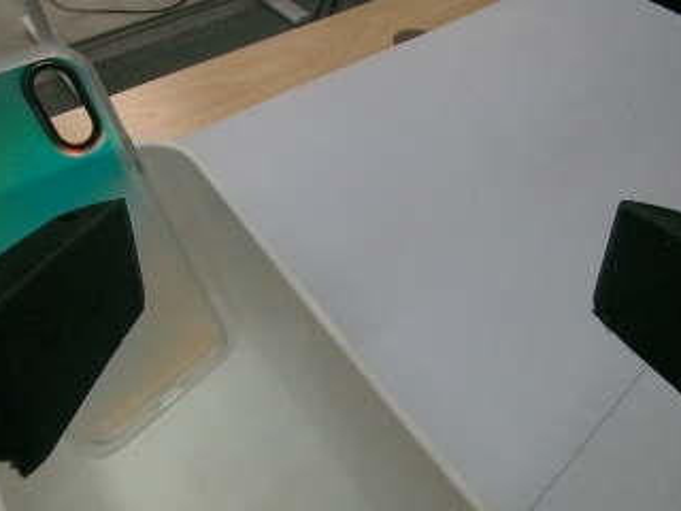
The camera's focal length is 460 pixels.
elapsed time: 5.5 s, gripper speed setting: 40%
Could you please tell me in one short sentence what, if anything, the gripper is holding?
The gripper is open and doesn't appear to be holding anything.
hey which is further back, the teal phone case at pixel (3,192) or the spot at pixel (433,67)
spot at pixel (433,67)
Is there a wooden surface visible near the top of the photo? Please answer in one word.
Yes
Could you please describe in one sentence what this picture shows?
A teal and clear phone case leans inside a whitish plastic container on a pale-covered wooden table, with two black gripper fingers at the sides of the view.
How much distance separates the camera from the spot at pixel (547,171)? Report lengths in mm. Leave out the unit.
331
How far away from the viewer does the spot at pixel (273,175) sit? Report lengths in mm. Leave out the unit.
308
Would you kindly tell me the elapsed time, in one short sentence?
The elapsed time is 5.5 s.
